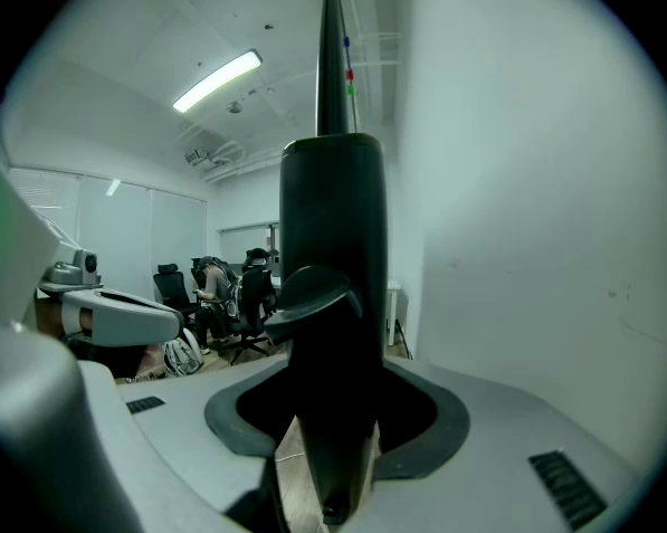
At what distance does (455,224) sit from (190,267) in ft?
13.11

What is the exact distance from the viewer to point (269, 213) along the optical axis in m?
3.01

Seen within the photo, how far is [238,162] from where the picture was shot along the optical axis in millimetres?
2650

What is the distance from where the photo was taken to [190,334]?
54.48 inches

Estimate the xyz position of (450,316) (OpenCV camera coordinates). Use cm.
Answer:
(61.9, 26.2, 76.2)

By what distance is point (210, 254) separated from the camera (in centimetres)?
322.8

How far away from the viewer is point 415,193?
4.926 ft

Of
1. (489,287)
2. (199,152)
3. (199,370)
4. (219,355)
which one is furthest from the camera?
(199,152)

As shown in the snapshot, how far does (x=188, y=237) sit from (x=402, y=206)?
12.675 feet

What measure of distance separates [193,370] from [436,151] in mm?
2734

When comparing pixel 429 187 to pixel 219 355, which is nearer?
pixel 429 187

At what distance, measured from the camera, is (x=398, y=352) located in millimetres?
1729

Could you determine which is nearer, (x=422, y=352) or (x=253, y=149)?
(x=422, y=352)

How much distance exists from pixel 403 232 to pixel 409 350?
1488 millimetres

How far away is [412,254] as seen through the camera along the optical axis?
171.9cm

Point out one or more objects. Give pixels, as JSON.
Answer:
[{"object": "black knob", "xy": [312, 298]}]

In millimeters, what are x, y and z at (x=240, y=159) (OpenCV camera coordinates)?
(-1729, -2014, 2636)

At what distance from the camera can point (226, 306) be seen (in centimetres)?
156.3
